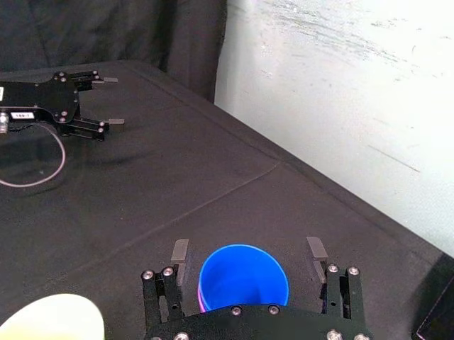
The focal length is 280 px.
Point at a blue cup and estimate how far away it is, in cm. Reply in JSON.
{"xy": [240, 274], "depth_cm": 23.9}
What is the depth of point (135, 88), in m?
0.65
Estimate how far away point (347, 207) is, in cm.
40.8
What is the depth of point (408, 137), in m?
0.58
